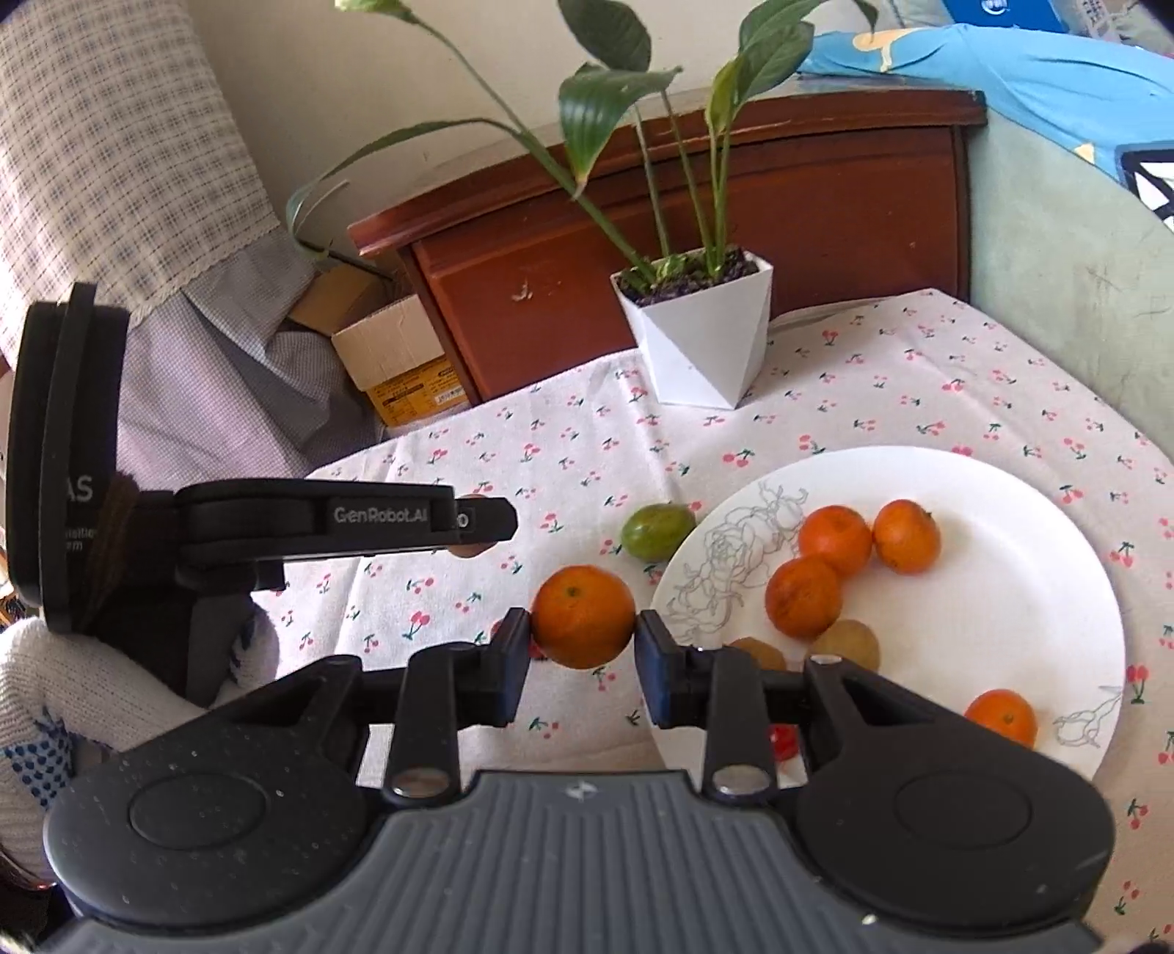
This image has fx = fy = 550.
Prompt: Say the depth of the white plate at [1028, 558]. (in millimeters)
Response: approximately 175 mm

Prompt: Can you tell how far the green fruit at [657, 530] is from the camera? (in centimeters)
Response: approximately 24.9 cm

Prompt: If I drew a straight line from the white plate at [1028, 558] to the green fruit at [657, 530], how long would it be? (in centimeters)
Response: approximately 17.4 cm

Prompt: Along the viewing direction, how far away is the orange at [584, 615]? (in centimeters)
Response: approximately 13.2 cm

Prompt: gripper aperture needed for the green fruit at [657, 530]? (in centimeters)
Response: approximately 2.7 cm

